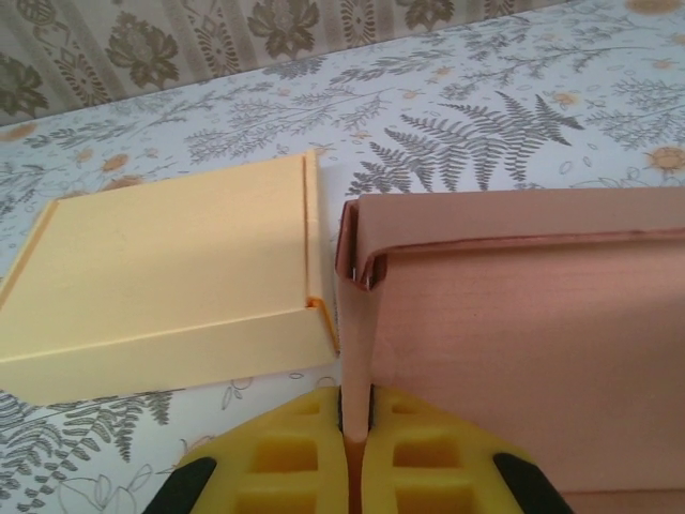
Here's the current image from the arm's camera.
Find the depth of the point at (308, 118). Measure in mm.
321 millimeters
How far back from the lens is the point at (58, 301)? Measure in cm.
18.0 centimeters
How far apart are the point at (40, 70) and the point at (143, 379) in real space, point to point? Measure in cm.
38.7 centimeters
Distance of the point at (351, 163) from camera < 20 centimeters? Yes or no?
No
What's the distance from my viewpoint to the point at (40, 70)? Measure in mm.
404 millimeters
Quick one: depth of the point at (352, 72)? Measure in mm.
357 millimeters
